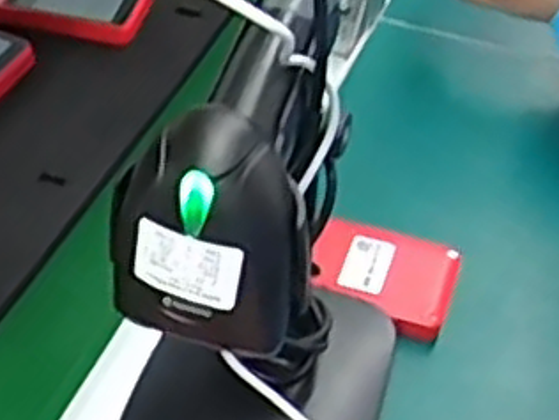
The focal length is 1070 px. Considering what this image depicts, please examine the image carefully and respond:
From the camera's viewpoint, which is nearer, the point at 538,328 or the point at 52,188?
the point at 538,328

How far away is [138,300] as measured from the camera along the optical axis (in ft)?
1.27

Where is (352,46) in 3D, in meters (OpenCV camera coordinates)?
(0.054, -0.120, 0.786)

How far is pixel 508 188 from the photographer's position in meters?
0.72

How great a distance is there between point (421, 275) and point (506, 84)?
215 millimetres

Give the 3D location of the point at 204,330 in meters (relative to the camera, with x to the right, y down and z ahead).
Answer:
(-0.027, 0.043, 0.383)

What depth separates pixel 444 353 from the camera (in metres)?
0.60

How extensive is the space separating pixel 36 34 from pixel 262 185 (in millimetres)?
448

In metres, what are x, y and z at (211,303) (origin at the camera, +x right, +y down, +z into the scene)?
(-0.024, 0.033, 0.375)

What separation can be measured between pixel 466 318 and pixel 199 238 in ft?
0.95

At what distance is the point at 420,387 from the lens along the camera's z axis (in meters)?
0.59

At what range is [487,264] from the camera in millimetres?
660

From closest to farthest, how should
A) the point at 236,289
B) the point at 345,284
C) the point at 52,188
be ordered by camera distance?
the point at 236,289, the point at 345,284, the point at 52,188

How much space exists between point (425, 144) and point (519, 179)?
75 mm

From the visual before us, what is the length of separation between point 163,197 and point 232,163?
0.087 ft

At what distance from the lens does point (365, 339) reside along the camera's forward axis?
578 millimetres

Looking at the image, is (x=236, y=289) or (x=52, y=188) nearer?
(x=236, y=289)

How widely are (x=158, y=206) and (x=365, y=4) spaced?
1.504ft

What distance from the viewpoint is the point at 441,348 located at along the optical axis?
0.60 meters

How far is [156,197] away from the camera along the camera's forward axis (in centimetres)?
36.6

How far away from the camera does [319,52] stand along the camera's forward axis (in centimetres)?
39.4

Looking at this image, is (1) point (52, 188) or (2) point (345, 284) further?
(1) point (52, 188)

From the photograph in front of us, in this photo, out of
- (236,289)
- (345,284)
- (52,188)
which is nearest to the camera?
(236,289)
